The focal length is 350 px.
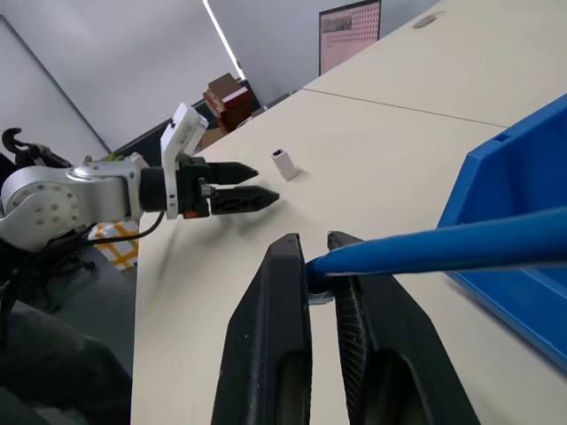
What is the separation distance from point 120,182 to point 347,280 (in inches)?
12.68

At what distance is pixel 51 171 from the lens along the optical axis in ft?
1.066

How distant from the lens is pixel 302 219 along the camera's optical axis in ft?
1.127

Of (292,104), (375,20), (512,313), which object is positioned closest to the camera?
(512,313)

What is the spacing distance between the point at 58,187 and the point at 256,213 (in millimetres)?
192

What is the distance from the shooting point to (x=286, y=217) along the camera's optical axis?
1.178ft

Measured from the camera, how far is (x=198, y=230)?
1.385 ft

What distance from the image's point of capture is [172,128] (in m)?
0.337

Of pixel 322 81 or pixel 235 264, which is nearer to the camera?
pixel 235 264

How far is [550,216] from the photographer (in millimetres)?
44

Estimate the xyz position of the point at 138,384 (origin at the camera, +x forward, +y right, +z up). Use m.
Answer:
(0.277, -0.112, -0.135)

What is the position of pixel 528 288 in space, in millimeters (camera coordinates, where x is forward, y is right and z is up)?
(147, 106, -31)

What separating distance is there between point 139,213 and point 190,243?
7.0cm

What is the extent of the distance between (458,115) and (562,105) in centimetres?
21.0

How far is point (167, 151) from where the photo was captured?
33.9 centimetres

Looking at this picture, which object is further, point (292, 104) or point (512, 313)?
point (292, 104)

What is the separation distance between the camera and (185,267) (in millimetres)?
374

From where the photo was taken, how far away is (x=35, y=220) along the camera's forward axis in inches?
12.12

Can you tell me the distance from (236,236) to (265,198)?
0.166ft

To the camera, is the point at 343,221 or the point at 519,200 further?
the point at 343,221

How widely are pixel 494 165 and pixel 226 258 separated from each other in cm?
25.3

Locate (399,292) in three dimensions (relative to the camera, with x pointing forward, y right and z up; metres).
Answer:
(0.070, 0.024, -0.016)

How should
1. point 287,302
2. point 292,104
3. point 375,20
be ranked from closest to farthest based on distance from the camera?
point 287,302 → point 292,104 → point 375,20
